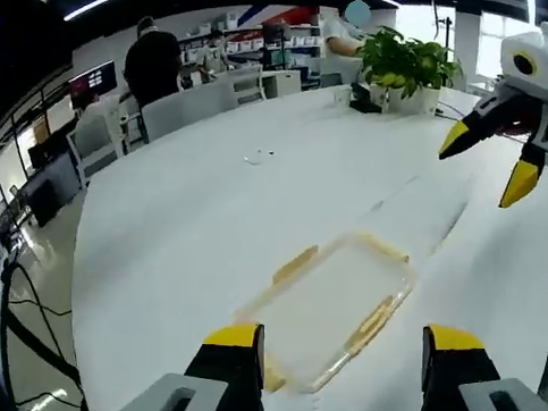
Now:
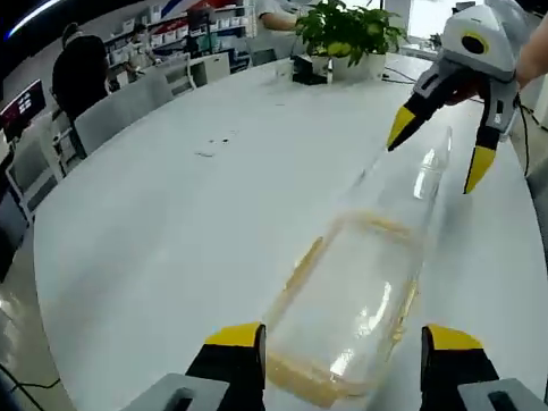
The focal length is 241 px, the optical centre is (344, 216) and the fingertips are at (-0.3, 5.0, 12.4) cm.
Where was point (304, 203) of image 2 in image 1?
[320, 218]
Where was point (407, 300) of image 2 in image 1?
[379, 320]
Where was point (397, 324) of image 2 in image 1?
[359, 339]
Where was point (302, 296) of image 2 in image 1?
[286, 294]
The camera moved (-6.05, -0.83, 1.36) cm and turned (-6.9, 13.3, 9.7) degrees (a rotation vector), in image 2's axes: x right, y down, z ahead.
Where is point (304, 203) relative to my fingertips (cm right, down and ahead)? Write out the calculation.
In image 1: (320, 218)
Lens distortion: small
Without the rotation = (320, 218) rotated by (6.9, -13.3, -9.7) degrees = (259, 197)
Disparity in x = 259 - 304 = -45 px
Pixels from centre = 259 - 344 = -85 px
Depth = (focal length * move right - pixels from centre * move ahead) / disparity = (241 * (-6.05) - (-85) * 1.36) / (-45) = (-1458.05 - (-115.6)) / (-45) = -1342.45 / (-45) = 29.8 cm
Right of the camera = (x - centre x) * depth / focal length = (304 - 344) * 29.8 / 241 = -4.9 cm
Down from the camera = (y - centre y) * depth / focal length = (203 - 216) * 29.8 / 241 = -1.6 cm
Offset = (right, down, depth) - fingertips = (-4.9, -1.6, 29.8) - (-0.3, 5.0, 12.4) = (-4.6, -6.6, 17.4) cm
Would closing now pinch that exact spot? no
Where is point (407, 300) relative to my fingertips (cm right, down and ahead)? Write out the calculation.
In image 1: (379, 320)
Lens distortion: small
Without the rotation = (379, 320) rotated by (6.9, -13.3, -9.7) degrees = (336, 284)
Disparity in x = 336 - 407 = -71 px
Pixels from centre = 336 - 344 = -8 px
Depth = (focal length * move right - pixels from centre * move ahead) / disparity = (241 * (-6.05) - (-8) * 1.36) / (-71) = (-1458.05 - (-10.88)) / (-71) = -1447.17 / (-71) = 20.4 cm
Right of the camera: about 5.7 cm
Down from the camera: about 7.6 cm
Offset = (right, down, depth) - fingertips = (5.7, 7.6, 20.4) - (-0.3, 5.0, 12.4) = (6.0, 2.6, 8.0) cm
Would closing now pinch that exact spot? no
